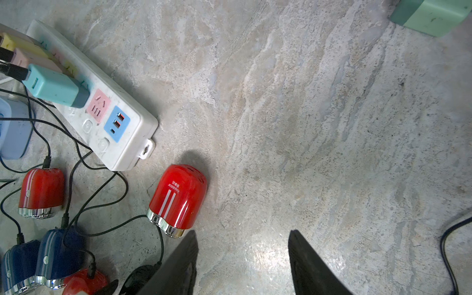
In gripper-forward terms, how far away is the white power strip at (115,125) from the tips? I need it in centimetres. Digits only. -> 13.5
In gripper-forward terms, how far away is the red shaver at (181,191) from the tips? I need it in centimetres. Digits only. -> 7.4
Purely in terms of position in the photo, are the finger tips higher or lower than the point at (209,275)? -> higher
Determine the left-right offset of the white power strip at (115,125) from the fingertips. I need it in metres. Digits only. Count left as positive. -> 0.160
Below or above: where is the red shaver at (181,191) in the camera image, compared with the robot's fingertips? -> above
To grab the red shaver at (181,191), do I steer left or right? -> left
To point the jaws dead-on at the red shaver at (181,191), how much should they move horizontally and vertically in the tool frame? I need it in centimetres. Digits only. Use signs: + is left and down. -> [6.4, 3.1]
